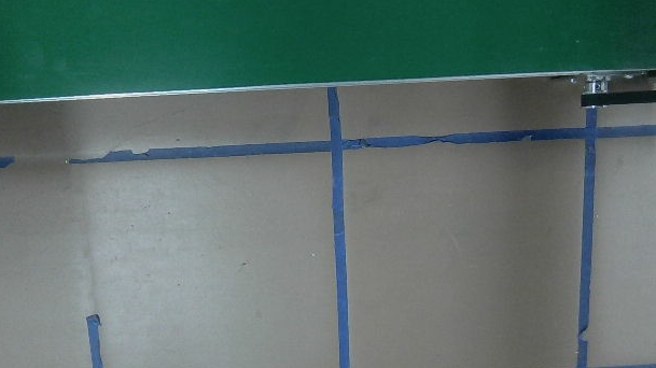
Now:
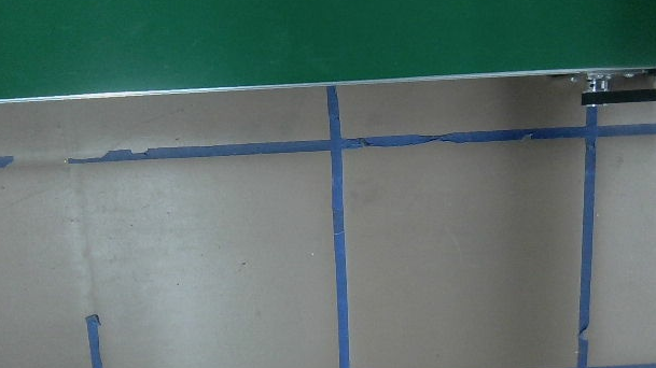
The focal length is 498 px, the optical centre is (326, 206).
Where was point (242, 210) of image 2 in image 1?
[243, 211]
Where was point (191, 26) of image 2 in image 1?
[192, 27]
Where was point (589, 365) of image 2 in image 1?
[589, 365]
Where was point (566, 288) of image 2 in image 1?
[565, 289]
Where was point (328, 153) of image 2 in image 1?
[328, 154]
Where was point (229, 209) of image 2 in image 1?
[230, 209]
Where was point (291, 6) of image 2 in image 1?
[292, 8]
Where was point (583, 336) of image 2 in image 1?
[583, 336]
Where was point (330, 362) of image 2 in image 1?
[330, 362]
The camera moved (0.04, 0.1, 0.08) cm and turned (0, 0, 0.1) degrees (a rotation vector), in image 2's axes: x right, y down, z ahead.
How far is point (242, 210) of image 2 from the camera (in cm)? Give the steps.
Match in image 1: (243, 211)
Lens distortion: small
Without the rotation = (243, 211) rotated by (0, 0, -0.1) degrees = (243, 211)
Disparity in x = 243 − 242 = 1 px, too small to triangulate
Depth ≈ 47.8 cm
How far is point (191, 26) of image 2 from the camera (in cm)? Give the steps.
Match in image 1: (192, 27)
Lens distortion: small
Without the rotation = (192, 27) rotated by (0, 0, -0.1) degrees = (192, 27)
Disparity in x = 192 − 191 = 1 px, too small to triangulate
Depth ≈ 38.3 cm
